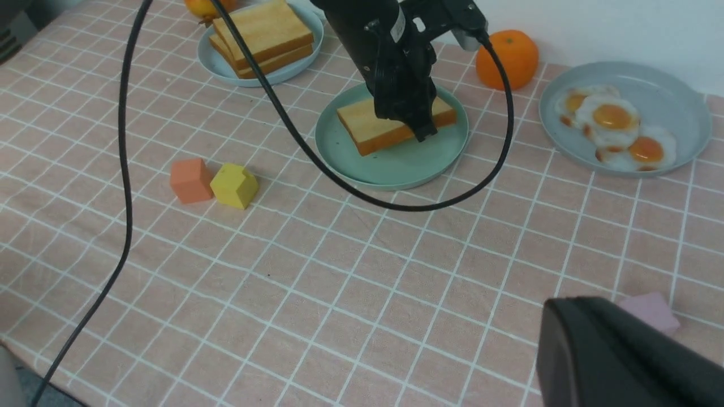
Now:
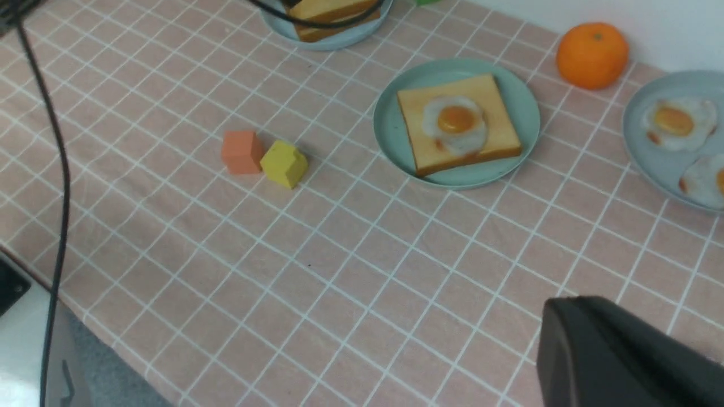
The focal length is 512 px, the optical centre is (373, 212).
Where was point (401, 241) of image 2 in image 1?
[357, 240]
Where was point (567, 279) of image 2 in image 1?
[516, 251]
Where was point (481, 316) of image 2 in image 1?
[442, 296]
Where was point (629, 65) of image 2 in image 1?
[541, 67]
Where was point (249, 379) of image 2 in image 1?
[217, 393]
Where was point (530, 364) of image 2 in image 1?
[495, 332]
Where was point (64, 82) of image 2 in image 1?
[6, 144]
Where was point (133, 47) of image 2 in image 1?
[76, 104]
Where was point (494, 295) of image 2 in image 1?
[452, 275]
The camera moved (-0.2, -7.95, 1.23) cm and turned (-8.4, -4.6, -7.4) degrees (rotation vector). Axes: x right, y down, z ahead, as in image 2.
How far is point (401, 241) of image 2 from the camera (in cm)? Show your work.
Same point in image 1: (357, 240)
Lens distortion: small
Without the rotation = (357, 240) rotated by (8.4, 4.6, 7.4) degrees = (399, 165)
Shift in y = 165 − 241 = -76 px
Pixels from centre = 165 − 212 = -47 px
Depth = (focal length × move down − pixels from centre × move ahead) / shift = (512 × (-7.95) − (-47) × 1.23) / (-76) = (-4070.4 − (-57.81)) / (-76) = -4012.59 / (-76) = 52.8 cm
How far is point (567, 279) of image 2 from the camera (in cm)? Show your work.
Same point in image 1: (516, 251)
Lens distortion: small
Without the rotation = (516, 251) rotated by (8.4, 4.6, 7.4) degrees = (559, 197)
Shift in y = 197 − 279 = -82 px
Pixels from centre = 197 − 212 = -15 px
Depth = (focal length × move down − pixels from centre × move ahead) / shift = (512 × (-7.95) − (-15) × 1.23) / (-82) = (-4070.4 − (-18.45)) / (-82) = -4051.95 / (-82) = 49.4 cm
